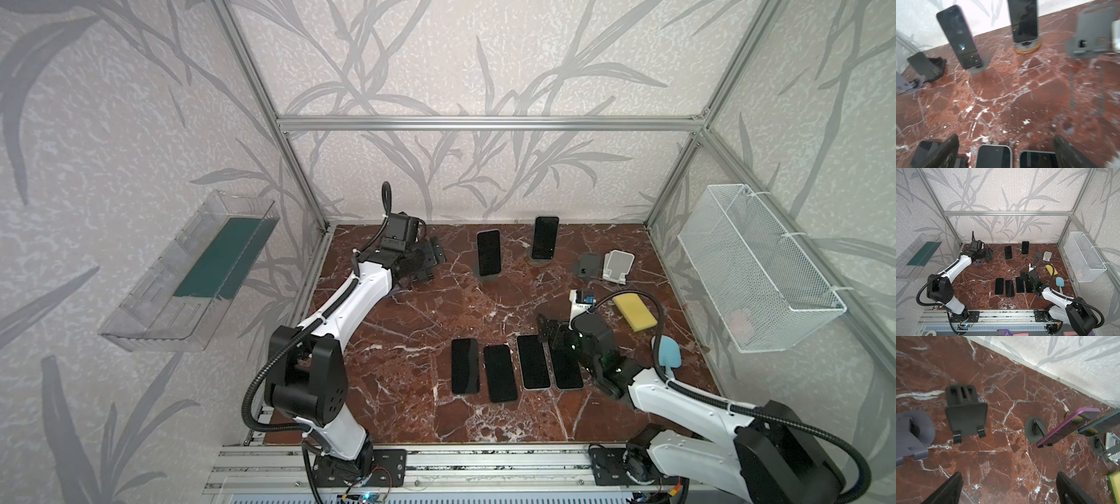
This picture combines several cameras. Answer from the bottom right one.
The axial distance from the jaws to the grey plastic stand at [1034, 429] is 21.9 centimetres.
From the fingertips, the distance to the empty lavender-grey stand at [904, 436] comes to 16.0 centimetres.
The Euclidean distance from the gripper fingertips to the empty matte black stand at [965, 412] is 12.9 centimetres.
In the left-right direction, the grey plastic stand at [1034, 429] is displaced from the claw by 8.2 centimetres to the right.
